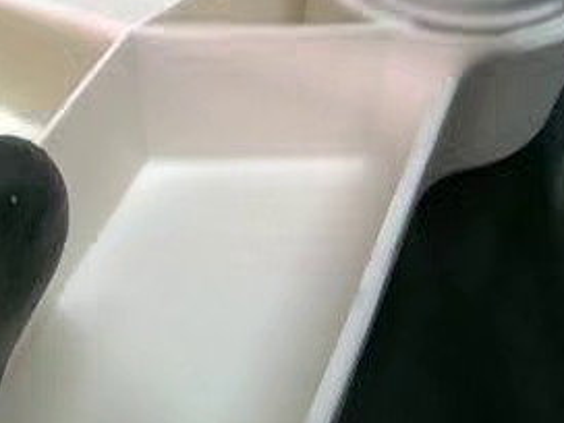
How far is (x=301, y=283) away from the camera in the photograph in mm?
147

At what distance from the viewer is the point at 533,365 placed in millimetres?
149

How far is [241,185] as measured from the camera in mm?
161

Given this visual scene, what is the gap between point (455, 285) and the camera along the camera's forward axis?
16.0 centimetres

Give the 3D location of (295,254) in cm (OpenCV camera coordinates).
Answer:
(0.2, 0.7, 15.1)

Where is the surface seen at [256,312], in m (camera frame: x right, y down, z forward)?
(-0.004, 0.017, 0.144)

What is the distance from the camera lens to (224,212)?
158mm

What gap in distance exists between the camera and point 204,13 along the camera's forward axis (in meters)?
0.159

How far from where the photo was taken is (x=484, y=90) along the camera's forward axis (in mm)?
144

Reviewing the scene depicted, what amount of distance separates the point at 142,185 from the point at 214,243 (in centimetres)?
1.9

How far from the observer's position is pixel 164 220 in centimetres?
15.7

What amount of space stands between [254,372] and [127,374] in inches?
0.78

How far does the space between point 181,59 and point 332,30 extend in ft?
0.093

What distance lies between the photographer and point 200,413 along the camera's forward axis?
13.2 cm

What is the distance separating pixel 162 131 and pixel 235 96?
0.054 ft

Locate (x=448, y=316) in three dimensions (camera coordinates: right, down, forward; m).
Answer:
(0.030, 0.018, 0.156)

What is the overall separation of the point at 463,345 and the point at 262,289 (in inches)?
1.44
